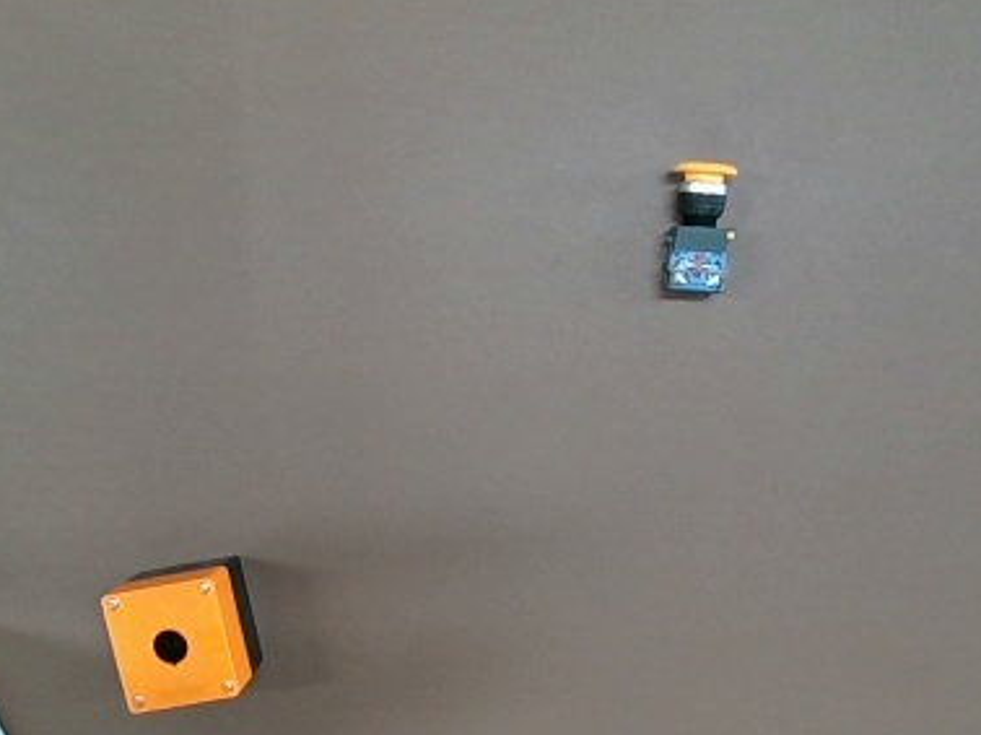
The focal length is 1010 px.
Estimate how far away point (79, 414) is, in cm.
65.8
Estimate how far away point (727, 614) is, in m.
0.677
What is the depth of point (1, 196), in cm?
63.5
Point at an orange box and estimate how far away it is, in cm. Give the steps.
Pixel: (177, 622)
Edge pixels: (168, 570), (197, 702)
Apparent span = √((197 − 168)² + (702 − 570)²) = 135 px
Real span ≈ 8.4 cm
Depth = focal length × real span ÷ apparent span = 1010 × 8.4 ÷ 135 = 62.8 cm
